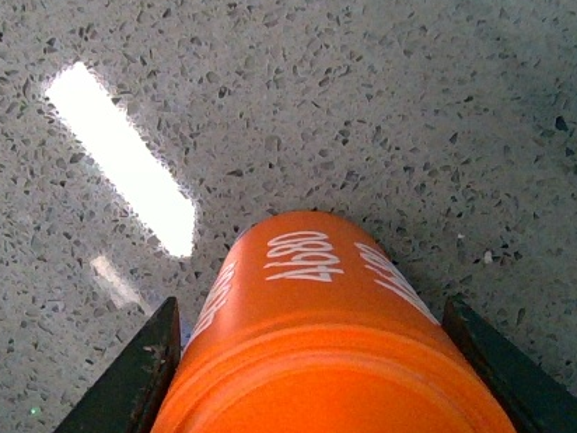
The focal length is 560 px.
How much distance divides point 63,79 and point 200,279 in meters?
0.062

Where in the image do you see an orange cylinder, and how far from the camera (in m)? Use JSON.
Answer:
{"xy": [334, 395], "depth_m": 0.064}

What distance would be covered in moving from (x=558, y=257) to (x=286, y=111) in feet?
0.248

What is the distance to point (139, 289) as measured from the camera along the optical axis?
0.473 ft

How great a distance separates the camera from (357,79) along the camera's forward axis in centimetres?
13.5

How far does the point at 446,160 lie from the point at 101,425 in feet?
0.331

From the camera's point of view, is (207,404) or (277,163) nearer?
(207,404)

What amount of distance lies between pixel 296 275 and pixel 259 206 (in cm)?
5.6

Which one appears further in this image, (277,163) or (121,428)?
(277,163)

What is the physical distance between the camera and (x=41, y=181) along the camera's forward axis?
14.0cm

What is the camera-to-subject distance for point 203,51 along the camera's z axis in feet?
0.440

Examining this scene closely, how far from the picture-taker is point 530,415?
0.242 ft

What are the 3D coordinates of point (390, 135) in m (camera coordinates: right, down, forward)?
(0.025, -0.020, 0.137)

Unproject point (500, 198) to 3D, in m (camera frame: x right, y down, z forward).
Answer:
(0.051, -0.005, 0.139)

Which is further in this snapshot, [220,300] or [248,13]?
[248,13]

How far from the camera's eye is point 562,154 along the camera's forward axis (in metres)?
0.137

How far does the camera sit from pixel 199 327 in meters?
0.087

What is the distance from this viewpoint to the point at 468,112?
0.136 meters
